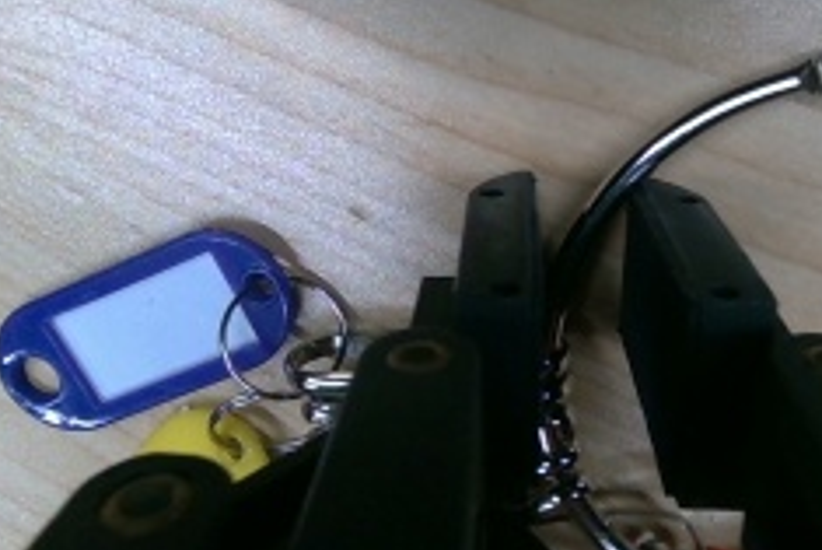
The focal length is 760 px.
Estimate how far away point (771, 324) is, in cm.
7.1
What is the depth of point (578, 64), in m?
0.10
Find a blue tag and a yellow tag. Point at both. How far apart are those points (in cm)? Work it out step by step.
Blue tag: at (106, 345), depth ~ 10.8 cm
Yellow tag: at (246, 446), depth ~ 11.2 cm
Offset across the image ~ 2.4 cm
Depth offset = 11.2 - 10.8 = 0.4 cm
Total distance = sqrt(offset across the image**2 + depth offset**2) = sqrt(2.4**2 + 0.4**2) = 2.4 cm
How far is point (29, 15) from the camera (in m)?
0.10
